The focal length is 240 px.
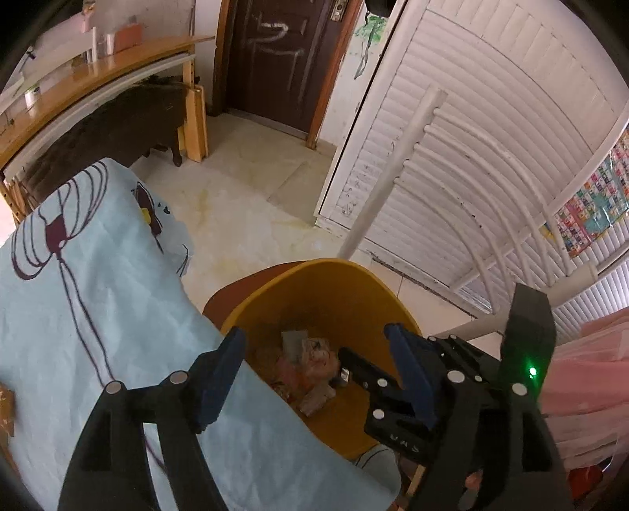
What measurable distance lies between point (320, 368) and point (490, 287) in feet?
1.084

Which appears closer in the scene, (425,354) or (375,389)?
(425,354)

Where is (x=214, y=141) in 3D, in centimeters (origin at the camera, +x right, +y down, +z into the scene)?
(-67.3, -83.5, 133.2)

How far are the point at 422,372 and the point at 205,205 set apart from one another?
1.213 metres

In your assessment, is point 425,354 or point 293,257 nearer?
point 425,354

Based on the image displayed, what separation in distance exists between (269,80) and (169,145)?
788 mm

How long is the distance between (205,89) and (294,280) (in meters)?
1.885

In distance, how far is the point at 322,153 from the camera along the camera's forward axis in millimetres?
1501

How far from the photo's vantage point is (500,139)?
19.36 inches

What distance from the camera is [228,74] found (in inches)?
49.56

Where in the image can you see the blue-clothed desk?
(79, 315)

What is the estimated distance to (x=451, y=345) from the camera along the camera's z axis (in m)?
0.196

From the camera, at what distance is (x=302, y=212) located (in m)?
1.202

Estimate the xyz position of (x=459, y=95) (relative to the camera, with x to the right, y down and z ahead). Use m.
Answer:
(0.407, -0.490, 0.462)

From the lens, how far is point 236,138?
4.558ft

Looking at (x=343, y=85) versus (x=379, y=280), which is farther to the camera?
(x=343, y=85)

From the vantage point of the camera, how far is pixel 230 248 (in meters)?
1.002

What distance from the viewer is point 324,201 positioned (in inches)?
39.81
